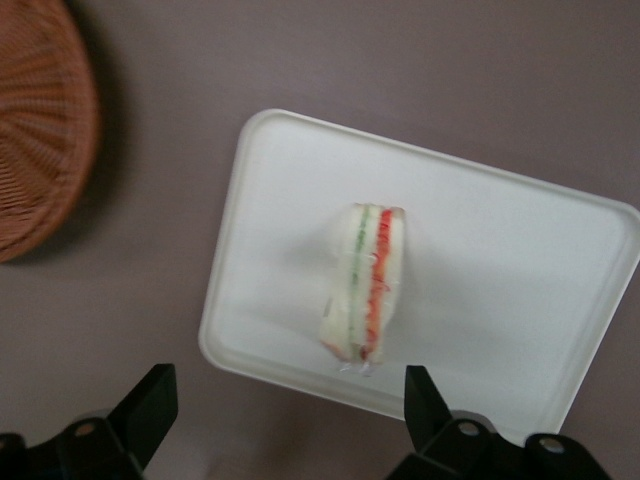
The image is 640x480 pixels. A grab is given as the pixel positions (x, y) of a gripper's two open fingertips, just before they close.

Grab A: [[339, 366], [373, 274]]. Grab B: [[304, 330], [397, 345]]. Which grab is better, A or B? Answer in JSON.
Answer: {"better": "B", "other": "slips"}

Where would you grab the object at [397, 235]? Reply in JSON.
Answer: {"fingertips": [[304, 312], [407, 331]]}

